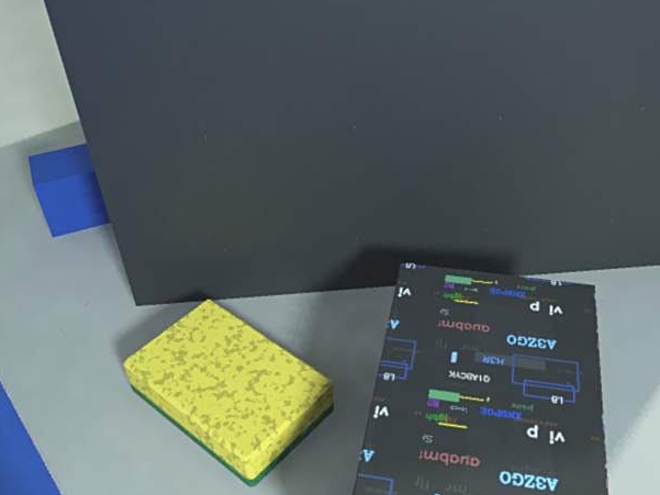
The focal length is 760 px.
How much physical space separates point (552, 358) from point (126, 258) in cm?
24.1

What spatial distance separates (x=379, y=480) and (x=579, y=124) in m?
0.216

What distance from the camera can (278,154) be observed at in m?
0.396

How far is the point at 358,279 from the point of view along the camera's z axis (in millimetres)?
461

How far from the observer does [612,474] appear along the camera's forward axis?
0.365 meters

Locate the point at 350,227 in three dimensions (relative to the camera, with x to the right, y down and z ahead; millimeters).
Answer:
(12, -11, 433)

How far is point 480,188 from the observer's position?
42.1 centimetres

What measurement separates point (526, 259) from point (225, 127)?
20.0cm

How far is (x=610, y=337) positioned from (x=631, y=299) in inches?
1.44

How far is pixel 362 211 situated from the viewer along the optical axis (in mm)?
426

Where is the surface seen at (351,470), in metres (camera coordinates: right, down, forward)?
(0.011, 0.110, 0.373)

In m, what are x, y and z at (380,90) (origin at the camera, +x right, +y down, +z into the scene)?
(0.025, -0.078, 0.376)

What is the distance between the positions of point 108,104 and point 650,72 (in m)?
0.269

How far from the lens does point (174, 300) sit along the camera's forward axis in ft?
1.514

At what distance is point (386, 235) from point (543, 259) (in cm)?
10.1

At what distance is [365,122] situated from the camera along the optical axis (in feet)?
1.270

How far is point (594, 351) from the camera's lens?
342 mm

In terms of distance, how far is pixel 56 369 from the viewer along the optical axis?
1.405 ft
